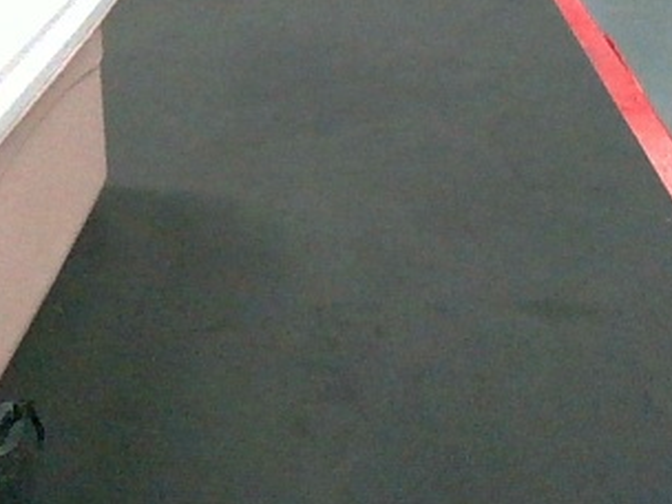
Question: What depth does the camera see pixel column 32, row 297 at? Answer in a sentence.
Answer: From the lens, pixel column 32, row 297 is about 0.432 meters away.

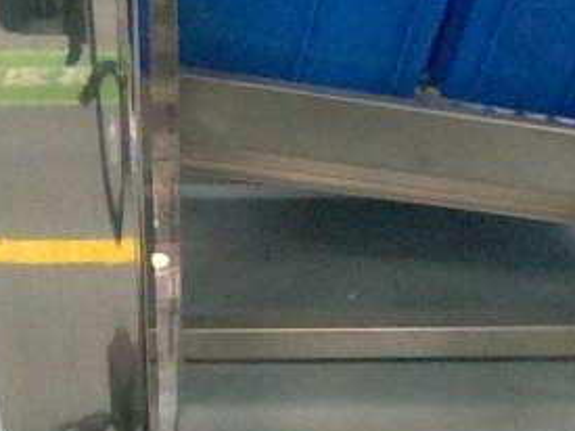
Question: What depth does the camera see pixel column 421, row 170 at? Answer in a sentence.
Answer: From the lens, pixel column 421, row 170 is about 0.893 meters away.

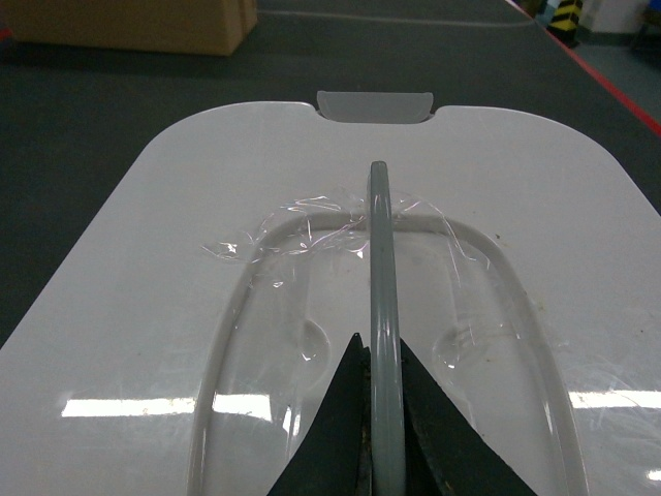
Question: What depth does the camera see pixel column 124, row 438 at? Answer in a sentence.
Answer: From the lens, pixel column 124, row 438 is about 0.106 meters away.

